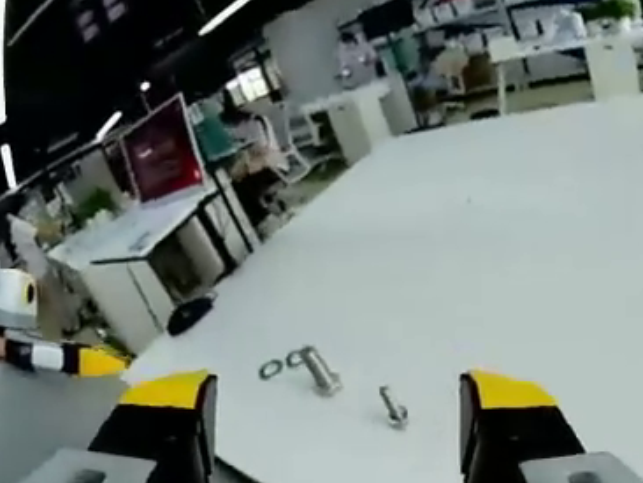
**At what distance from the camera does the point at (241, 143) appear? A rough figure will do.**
225cm.

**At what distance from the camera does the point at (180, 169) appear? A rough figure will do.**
87cm.

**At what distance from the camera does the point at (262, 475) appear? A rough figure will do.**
33cm.

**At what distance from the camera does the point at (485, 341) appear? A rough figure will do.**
38cm.

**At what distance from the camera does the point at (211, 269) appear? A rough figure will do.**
255cm.

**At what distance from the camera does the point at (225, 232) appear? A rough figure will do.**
235cm.

